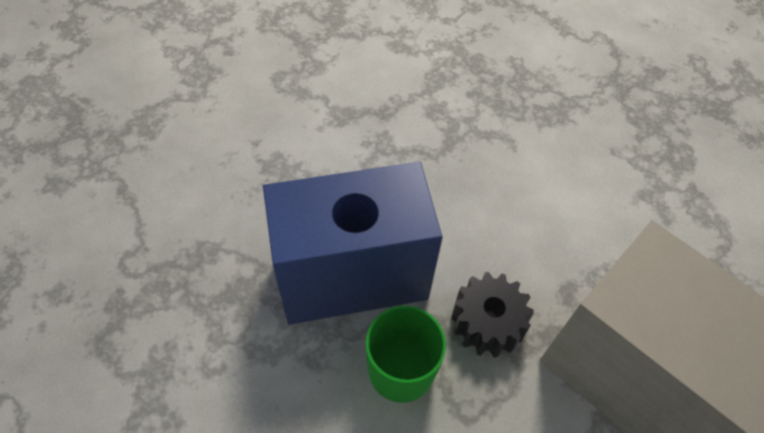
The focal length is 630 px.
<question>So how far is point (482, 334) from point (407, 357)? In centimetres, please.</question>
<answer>4 cm</answer>
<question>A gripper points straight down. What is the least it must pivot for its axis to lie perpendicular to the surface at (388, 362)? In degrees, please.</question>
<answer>0°</answer>
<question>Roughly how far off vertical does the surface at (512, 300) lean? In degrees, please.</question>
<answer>90°</answer>
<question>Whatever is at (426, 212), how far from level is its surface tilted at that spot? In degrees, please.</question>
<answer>0°</answer>
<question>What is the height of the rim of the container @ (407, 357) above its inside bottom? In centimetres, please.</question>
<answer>3 cm</answer>
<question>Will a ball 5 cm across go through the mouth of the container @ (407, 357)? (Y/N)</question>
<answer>N</answer>
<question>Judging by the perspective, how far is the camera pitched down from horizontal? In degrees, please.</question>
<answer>58°</answer>
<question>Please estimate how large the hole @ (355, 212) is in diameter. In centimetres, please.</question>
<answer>2 cm</answer>
